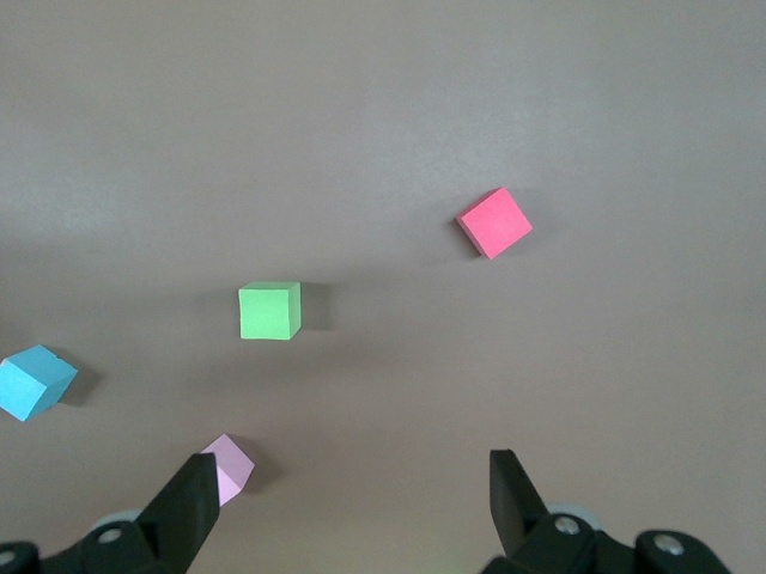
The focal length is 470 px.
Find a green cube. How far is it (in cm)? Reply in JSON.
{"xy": [268, 312], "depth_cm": 54.1}
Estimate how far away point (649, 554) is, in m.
0.093
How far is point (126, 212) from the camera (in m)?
0.588
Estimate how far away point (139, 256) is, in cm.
59.7
